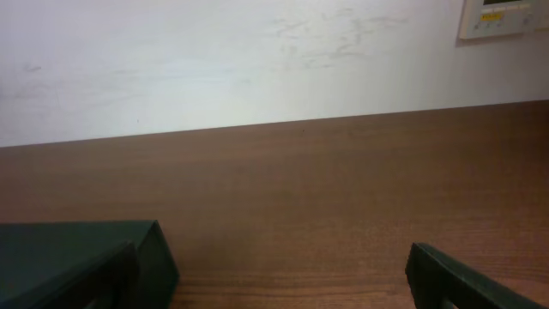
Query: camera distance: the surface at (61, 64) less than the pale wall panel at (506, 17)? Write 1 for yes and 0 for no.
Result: 0
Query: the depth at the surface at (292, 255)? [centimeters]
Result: 30.3 centimeters
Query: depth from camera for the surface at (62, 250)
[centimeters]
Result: 23.0 centimeters
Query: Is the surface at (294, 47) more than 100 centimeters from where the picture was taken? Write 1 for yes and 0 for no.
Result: 0
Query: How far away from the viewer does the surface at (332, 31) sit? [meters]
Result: 0.540 meters
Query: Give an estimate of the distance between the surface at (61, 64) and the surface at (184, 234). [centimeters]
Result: 50.7 centimeters
